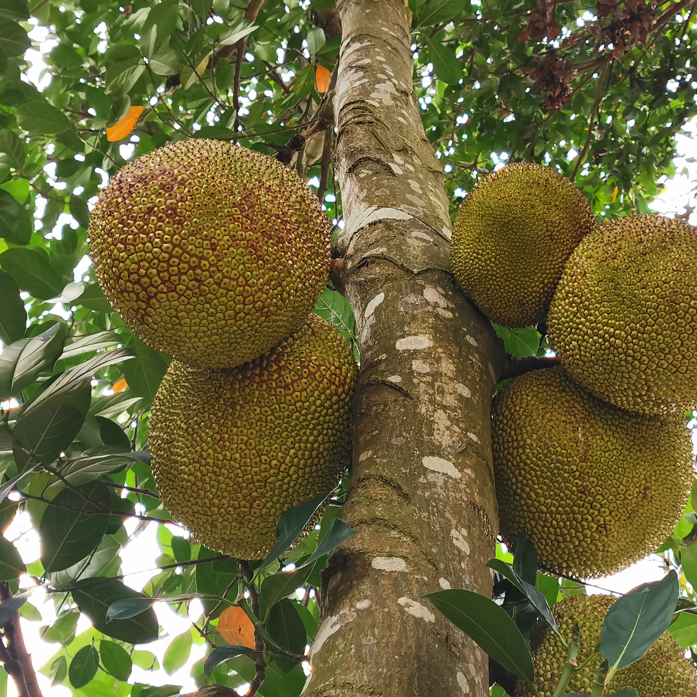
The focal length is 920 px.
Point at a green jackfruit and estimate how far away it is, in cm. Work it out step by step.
Location: (254, 439)
Edge pixels: (175, 517), (345, 342)
Size in the image = sqrt((345 - 175)^2 + (517 - 342)^2) = 244 px
Actual size ≈ 29.1 cm
Depth = focal length * actual size / size in the image = 920 * 29.1 / 244 = 109.7 cm
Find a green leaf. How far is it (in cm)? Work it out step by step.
Location: (486, 627)
Edge pixels: (438, 590), (532, 668)
Size in the image = sqrt((532 - 438)^2 + (668 - 590)^2) = 122 px
Actual size ≈ 10.5 cm
Depth = focal length * actual size / size in the image = 920 * 10.5 / 122 = 79.2 cm
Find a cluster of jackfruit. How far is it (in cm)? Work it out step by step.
Location: (229, 333)
Edge pixels: (189, 143), (267, 552)
Size in the image = sqrt((267 - 189)^2 + (552 - 143)^2) = 416 px
Actual size ≈ 48.9 cm
Depth = focal length * actual size / size in the image = 920 * 48.9 / 416 = 108.1 cm
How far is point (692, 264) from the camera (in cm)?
110.6
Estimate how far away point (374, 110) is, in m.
1.422
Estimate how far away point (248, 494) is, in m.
1.088
